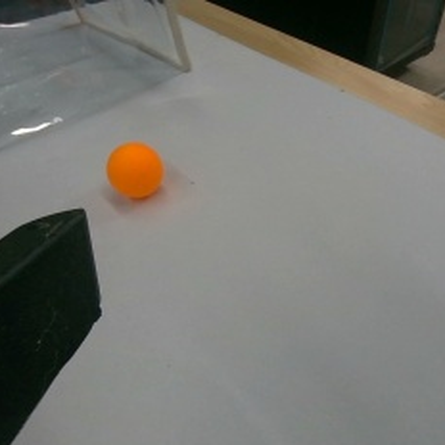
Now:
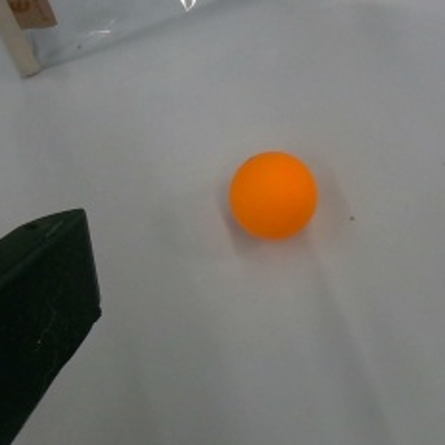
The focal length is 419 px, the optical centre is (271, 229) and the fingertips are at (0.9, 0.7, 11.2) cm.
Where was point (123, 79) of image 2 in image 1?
[26, 155]
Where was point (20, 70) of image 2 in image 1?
out of view
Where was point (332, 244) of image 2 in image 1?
[184, 197]
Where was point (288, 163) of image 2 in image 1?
[138, 146]
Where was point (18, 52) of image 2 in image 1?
out of view
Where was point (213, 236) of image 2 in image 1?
[103, 211]
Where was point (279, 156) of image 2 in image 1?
[132, 144]
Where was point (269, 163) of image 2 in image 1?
[127, 147]
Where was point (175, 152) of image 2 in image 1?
[69, 180]
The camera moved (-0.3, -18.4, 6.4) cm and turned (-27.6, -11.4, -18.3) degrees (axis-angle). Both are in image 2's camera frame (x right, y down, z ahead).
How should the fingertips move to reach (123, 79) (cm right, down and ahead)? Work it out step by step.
In image 1: (26, 155)
Lens distortion: small
Corrected for the turn = (26, 155) rotated by (27.6, 11.4, 18.3) degrees = (153, -152)
Parallax in y = -152 − 79 = -231 px
Pixels from centre = -152 − 229 = -381 px
Depth = (focal length × move down − pixels from centre × move ahead) ÷ parallax = (419 × (-18.4) − (-381) × 6.4) ÷ (-231) = (-7709.6 − (-2438.4)) ÷ (-231) = -5271.2 ÷ (-231) = 22.8 cm
Right of the camera = (x − centre x) × depth ÷ focal length = (123 − 271) × 22.8 ÷ 419 = -8.1 cm
Down from the camera = (y − centre y) × depth ÷ focal length = (79 − 229) × 22.8 ÷ 419 = -8.2 cm
From the fingertips = (right, down, depth) − fingertips = (-8.1, -8.2, 22.8) − (0.9, 0.7, 11.2) = (-9.0, -8.9, 11.6) cm
Between the fingers? no
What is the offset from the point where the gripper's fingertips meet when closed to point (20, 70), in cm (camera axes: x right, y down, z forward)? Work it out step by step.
In image 1: out of view, so can't triangulate
Depth ≈ 22.5 cm
Right of the camera ≈ -13.7 cm
Down from the camera ≈ -8.7 cm
From the fingertips = (right, down, depth) − fingertips = (-13.7, -8.7, 22.5) − (0.9, 0.7, 11.2) = (-14.6, -9.4, 11.3) cm
Between the fingers? no
